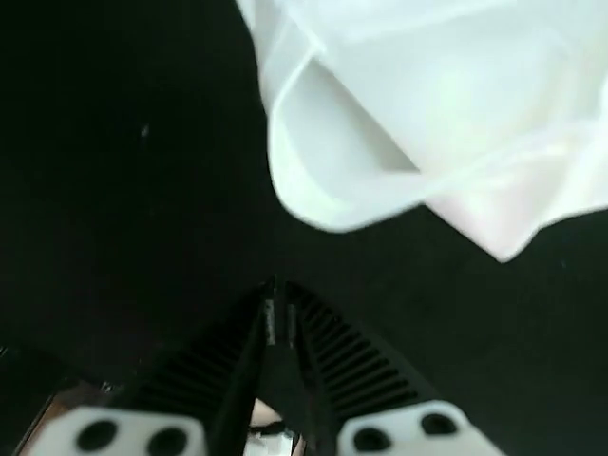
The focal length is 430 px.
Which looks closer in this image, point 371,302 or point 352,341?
point 352,341

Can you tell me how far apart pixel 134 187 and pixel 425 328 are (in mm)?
144

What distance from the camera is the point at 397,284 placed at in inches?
7.55

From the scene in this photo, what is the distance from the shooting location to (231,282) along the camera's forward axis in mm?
198

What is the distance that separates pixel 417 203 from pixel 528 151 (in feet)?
0.138

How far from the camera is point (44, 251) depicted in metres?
0.194

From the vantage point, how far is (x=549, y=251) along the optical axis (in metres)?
0.177

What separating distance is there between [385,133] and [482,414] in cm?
17.4

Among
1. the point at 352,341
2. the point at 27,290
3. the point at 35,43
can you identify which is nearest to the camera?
the point at 352,341

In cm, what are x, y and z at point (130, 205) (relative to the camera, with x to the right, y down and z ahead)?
(-7.8, -0.9, 17.8)

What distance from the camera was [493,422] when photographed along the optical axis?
24.0 cm

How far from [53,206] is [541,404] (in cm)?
25.7

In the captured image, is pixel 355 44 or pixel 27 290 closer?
pixel 355 44

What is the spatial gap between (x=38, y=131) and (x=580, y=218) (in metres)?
0.211

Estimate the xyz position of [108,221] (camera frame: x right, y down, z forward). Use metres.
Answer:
(-0.089, -0.003, 0.183)

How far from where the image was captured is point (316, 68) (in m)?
0.142

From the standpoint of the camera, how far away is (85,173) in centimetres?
17.1

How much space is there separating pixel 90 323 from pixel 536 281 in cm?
21.3

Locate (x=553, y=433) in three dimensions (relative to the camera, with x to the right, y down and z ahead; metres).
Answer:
(0.133, 0.116, 0.242)

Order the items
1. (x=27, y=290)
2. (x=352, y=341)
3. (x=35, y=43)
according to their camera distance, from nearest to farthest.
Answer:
1. (x=352, y=341)
2. (x=35, y=43)
3. (x=27, y=290)

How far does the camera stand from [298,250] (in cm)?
18.5

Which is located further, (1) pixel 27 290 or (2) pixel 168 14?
(1) pixel 27 290

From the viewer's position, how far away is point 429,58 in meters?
0.138
